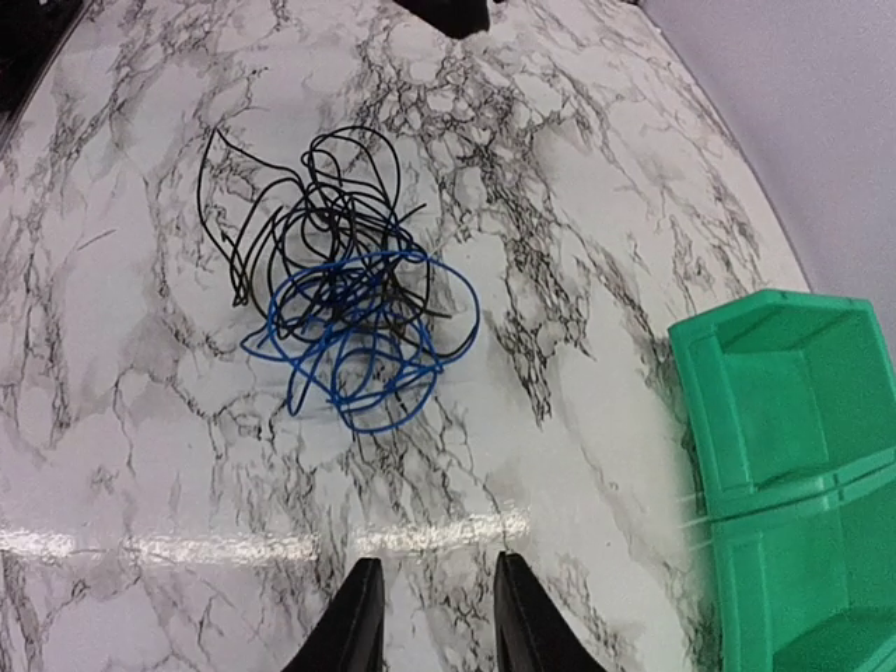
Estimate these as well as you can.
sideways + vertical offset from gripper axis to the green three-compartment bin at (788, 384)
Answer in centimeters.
It's 27.6cm right and 8.4cm down in the gripper's frame.

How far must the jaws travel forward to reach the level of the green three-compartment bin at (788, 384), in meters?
0.196m ahead.

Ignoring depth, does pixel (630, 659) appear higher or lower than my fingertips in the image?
In the image, pixel (630, 659) appears lower than the fingertips.

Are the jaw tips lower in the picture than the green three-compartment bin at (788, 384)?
Yes.

